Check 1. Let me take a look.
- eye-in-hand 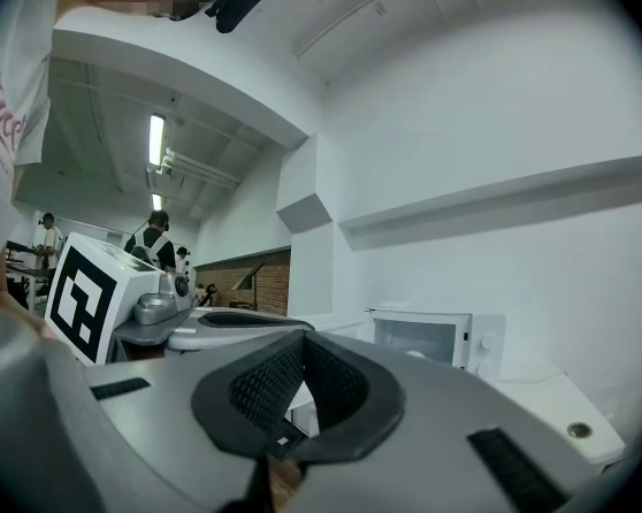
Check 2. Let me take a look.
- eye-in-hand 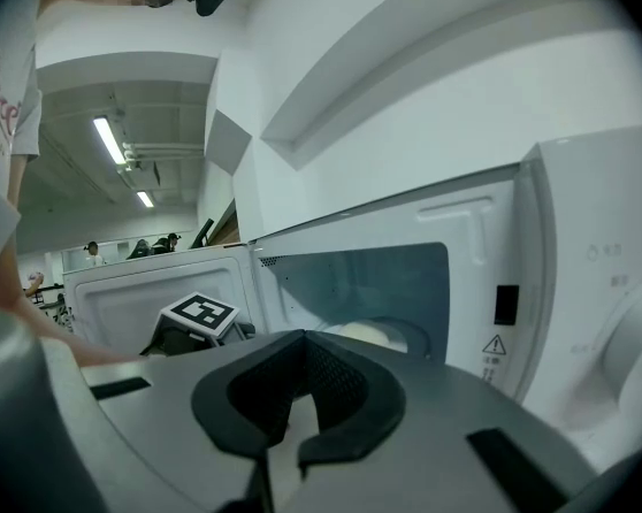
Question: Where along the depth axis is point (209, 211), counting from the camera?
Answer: 93.0 inches.

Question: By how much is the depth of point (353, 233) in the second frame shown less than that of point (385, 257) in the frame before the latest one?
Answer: 33.3 inches.

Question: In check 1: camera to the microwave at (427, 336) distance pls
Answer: 23.7 inches.

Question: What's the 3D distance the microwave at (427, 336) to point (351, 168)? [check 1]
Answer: 39.6 inches.

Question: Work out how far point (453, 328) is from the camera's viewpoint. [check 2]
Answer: 3.6 inches.

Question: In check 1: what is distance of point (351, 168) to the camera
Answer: 41.0 inches.

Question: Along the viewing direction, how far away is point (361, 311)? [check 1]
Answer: 23.3 inches.

